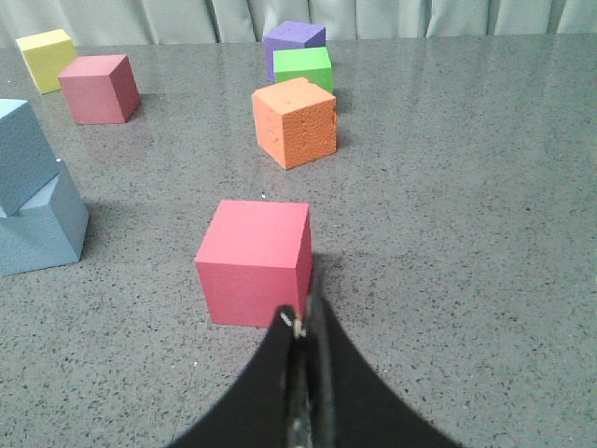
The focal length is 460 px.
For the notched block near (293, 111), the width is 8 cm.
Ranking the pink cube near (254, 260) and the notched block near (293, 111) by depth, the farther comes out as the notched block.
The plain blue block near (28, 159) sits 33 cm from the camera.
